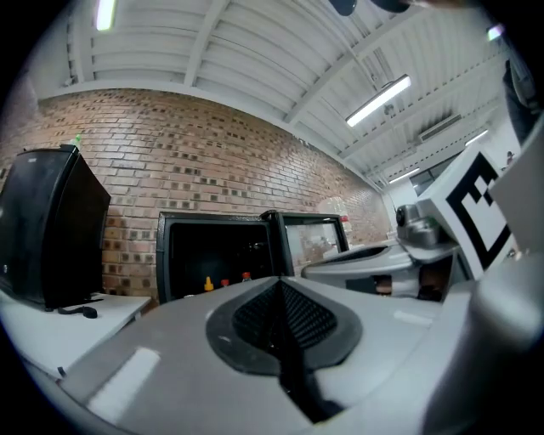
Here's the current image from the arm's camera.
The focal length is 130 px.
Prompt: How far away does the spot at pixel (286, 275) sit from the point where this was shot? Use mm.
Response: 378

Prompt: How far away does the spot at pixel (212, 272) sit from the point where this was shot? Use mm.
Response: 582

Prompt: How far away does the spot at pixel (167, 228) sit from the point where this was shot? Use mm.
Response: 295

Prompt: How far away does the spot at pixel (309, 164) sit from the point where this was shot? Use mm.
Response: 1612

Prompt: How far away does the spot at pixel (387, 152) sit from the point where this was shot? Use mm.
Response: 2602

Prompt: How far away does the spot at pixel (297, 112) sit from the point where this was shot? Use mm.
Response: 1590

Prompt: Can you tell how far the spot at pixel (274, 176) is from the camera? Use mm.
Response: 1157

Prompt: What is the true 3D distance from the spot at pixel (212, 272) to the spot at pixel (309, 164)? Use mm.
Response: 1609

